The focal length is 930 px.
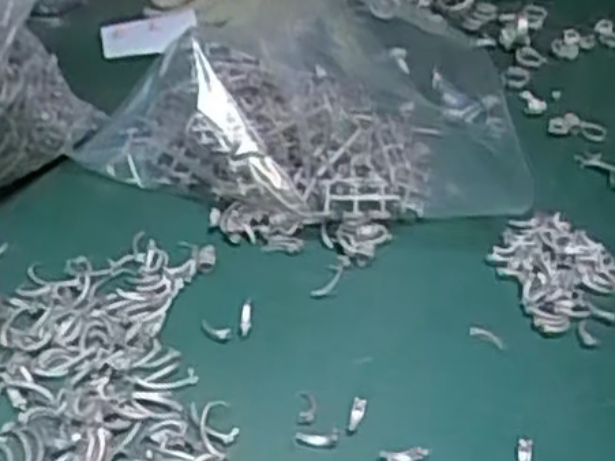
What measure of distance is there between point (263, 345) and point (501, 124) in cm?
27.2

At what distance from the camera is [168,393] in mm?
456

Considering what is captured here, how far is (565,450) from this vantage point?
44.3 cm

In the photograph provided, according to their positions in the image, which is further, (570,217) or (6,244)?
(570,217)

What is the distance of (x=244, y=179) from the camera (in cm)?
56.3

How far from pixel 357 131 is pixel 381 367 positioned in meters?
0.174

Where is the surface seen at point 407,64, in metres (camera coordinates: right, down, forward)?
(0.078, -0.129, 0.725)

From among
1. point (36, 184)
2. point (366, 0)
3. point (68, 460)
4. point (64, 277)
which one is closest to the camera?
point (68, 460)

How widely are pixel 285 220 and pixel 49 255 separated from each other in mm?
139

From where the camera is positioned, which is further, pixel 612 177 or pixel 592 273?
pixel 612 177

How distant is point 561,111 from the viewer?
2.222 feet

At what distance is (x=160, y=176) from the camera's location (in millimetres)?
595

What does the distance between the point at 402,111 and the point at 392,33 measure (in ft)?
0.392

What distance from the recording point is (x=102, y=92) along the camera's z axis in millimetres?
719

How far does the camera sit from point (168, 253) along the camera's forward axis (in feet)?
1.759

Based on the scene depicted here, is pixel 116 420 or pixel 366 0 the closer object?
pixel 116 420

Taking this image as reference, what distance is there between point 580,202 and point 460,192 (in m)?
0.086

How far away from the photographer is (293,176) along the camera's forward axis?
567 millimetres

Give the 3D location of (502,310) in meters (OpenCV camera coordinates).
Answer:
(0.109, 0.045, 0.518)

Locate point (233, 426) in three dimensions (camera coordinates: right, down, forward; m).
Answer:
(-0.035, 0.093, 0.439)

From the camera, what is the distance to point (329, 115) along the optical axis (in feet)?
1.857

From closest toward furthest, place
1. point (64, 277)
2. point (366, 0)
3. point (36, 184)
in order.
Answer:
point (64, 277) → point (36, 184) → point (366, 0)

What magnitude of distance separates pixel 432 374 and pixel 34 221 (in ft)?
0.823
